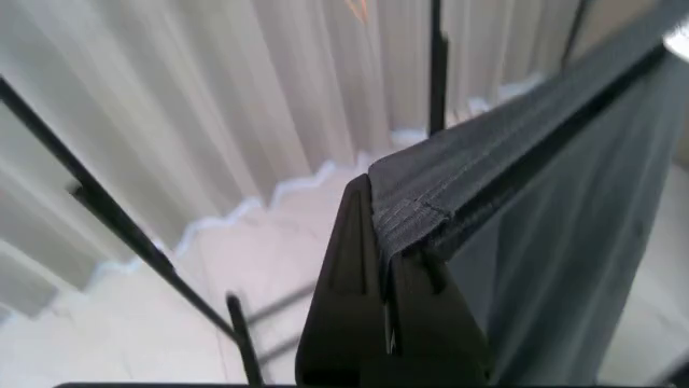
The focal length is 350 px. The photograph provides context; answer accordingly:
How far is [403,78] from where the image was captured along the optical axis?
143.0 centimetres

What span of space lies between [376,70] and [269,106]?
0.42 metres

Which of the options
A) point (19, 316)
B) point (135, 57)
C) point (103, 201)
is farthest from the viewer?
point (19, 316)

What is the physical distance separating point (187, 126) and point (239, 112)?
0.599ft

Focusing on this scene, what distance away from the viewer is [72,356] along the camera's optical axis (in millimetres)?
1178

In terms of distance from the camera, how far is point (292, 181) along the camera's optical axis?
1.55 m

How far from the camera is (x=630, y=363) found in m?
0.91

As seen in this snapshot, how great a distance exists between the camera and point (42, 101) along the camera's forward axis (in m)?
0.96

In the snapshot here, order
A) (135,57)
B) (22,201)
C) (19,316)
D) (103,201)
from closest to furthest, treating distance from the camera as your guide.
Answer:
(103,201)
(135,57)
(22,201)
(19,316)

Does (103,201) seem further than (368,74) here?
No

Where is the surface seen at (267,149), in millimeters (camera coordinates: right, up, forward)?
(-308, 184, 1403)

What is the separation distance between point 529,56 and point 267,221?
1443mm

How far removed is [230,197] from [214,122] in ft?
1.18

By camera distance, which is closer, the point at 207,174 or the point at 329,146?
the point at 207,174

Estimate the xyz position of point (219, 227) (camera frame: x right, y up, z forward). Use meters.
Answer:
(-0.533, -0.140, 1.481)

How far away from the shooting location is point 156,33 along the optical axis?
0.99 meters

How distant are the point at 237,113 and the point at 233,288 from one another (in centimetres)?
63.2

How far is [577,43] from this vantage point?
58.15 inches

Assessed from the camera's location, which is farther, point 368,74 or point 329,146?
point 329,146

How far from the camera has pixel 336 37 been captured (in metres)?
1.19

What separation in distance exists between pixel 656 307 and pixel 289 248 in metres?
1.16

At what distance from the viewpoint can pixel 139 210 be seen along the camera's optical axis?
1279 millimetres

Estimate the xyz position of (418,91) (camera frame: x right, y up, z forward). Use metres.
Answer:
(0.318, 0.447, 1.497)
